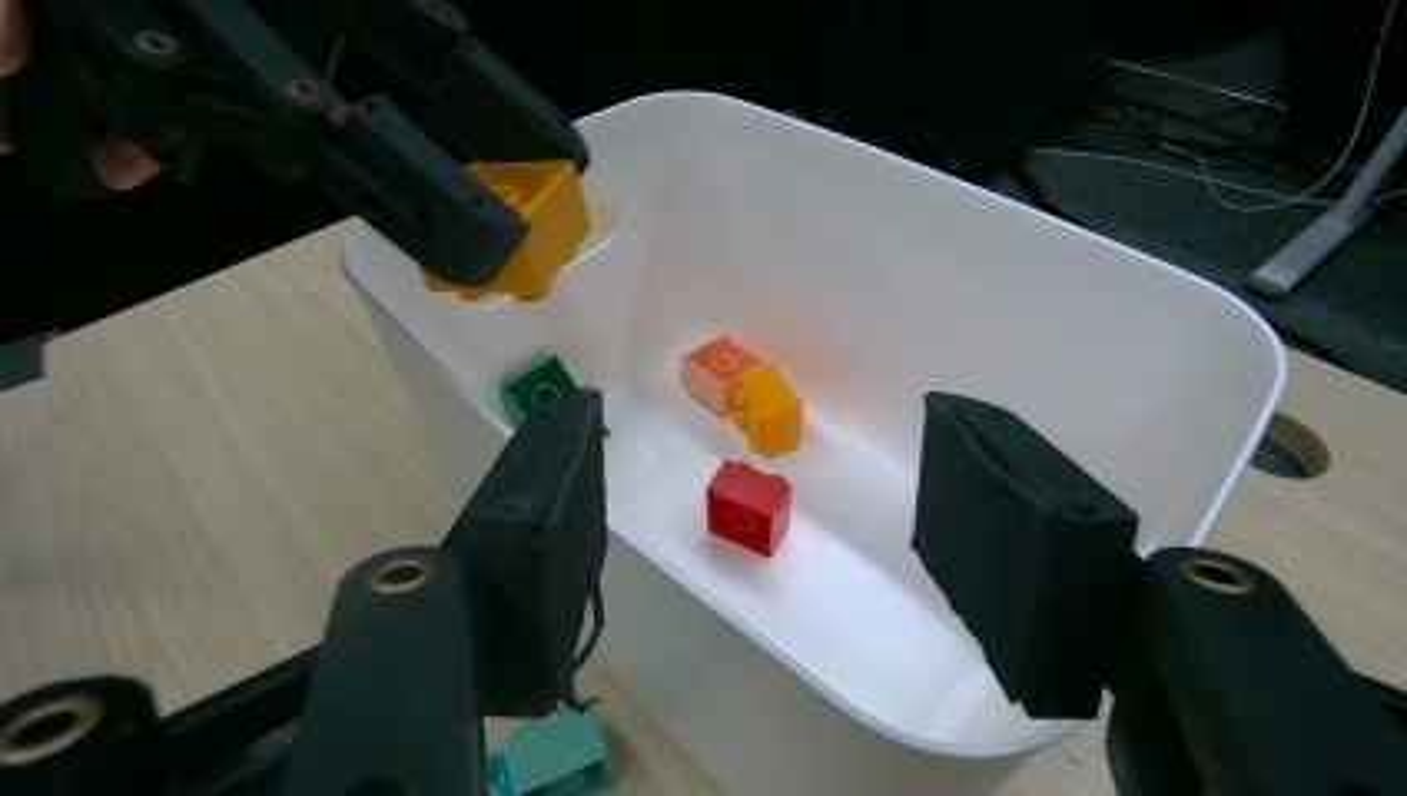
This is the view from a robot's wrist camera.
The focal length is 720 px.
**Depth to the salmon brick at (721, 373), please.**
363 mm

**Give me the width of the small yellow brick at (764, 406), please.**
35 mm

**How far into the scene is the red brick at (748, 505), counting from the camera?**
298 mm

